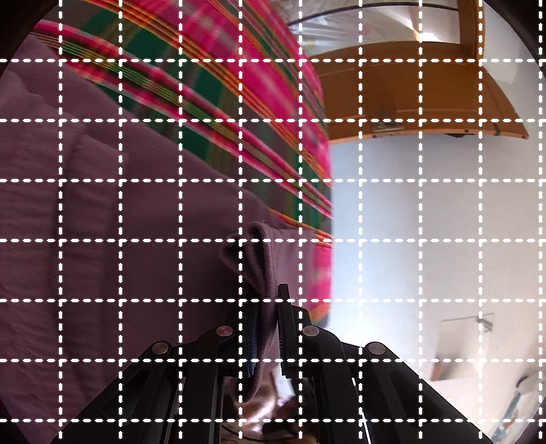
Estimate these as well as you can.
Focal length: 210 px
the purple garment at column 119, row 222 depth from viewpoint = 4 inches
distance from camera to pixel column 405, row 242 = 39 inches
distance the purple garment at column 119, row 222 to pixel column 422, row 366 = 57 inches
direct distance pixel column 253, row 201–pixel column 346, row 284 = 44 inches
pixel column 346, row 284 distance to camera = 46 inches
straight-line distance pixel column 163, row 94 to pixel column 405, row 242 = 48 inches
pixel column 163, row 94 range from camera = 5 inches
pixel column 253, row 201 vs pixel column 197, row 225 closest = Pixel column 197, row 225
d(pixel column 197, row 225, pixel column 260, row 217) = 3 inches
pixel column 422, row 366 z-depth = 33 inches
